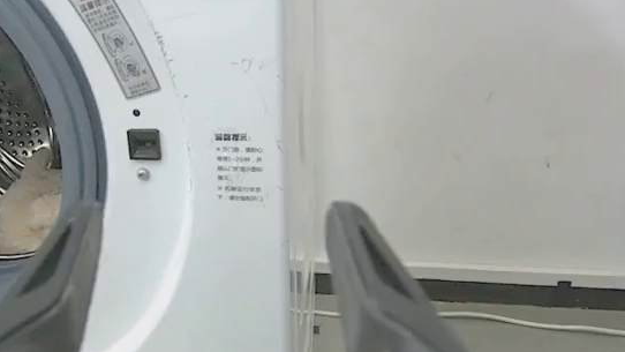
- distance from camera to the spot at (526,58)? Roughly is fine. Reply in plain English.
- From the viewpoint of this photo, the spot at (526,58) is 85 centimetres away.
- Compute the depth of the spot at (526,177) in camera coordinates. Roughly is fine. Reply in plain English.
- As far as I can tell, the spot at (526,177) is 92 centimetres from the camera.
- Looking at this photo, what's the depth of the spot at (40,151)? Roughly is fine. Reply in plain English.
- The estimated depth of the spot at (40,151) from the camera is 66 centimetres.
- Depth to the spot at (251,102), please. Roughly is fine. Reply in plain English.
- The distance between the lens and the spot at (251,102) is 34 centimetres.
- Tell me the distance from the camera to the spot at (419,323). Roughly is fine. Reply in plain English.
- The camera sees the spot at (419,323) at a depth of 9 centimetres.
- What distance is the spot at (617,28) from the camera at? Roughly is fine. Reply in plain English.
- From the viewpoint of this photo, the spot at (617,28) is 83 centimetres away.
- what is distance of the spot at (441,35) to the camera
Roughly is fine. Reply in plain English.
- The camera depth at the spot at (441,35) is 85 centimetres.
